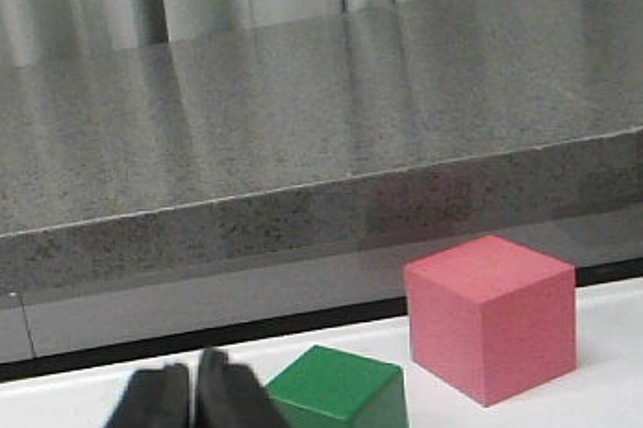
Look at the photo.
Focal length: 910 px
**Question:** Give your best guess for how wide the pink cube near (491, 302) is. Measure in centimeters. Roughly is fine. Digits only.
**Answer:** 8

